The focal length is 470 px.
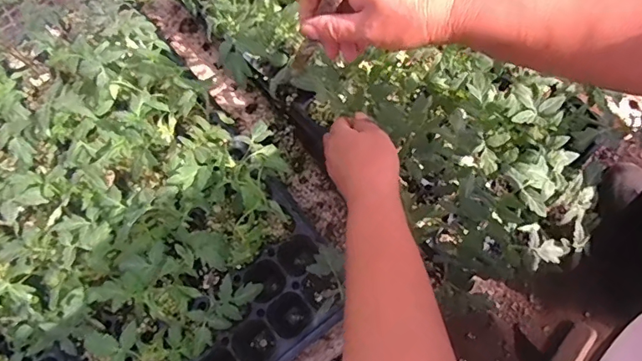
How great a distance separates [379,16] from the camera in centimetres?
32.5

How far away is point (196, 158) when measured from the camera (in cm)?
42.6

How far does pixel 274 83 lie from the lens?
1.546 feet

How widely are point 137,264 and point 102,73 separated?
0.19 meters

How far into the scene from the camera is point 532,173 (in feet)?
1.34

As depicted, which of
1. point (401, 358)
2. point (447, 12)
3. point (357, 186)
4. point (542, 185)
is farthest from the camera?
point (542, 185)

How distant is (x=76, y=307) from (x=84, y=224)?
2.92 inches

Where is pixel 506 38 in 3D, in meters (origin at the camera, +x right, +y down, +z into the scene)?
(0.126, -0.096, 0.313)

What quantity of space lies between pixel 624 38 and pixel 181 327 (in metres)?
0.39

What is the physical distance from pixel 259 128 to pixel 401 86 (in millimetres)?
145

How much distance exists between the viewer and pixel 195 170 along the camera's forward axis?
0.42 meters

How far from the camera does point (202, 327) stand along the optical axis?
39.1 cm

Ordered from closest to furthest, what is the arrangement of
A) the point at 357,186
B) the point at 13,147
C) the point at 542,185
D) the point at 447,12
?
1. the point at 447,12
2. the point at 357,186
3. the point at 542,185
4. the point at 13,147

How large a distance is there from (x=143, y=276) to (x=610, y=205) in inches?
25.54

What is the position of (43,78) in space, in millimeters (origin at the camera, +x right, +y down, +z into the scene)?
(-324, -119, 563)

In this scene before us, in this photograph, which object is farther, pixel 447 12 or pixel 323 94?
pixel 323 94

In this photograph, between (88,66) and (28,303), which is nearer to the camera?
(28,303)

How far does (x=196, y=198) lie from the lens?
1.378 ft

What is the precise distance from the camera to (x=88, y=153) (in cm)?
44.9

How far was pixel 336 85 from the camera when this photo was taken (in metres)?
0.45

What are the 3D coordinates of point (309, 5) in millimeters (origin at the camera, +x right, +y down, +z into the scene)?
(-8, -130, 349)

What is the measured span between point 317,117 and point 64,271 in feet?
0.93
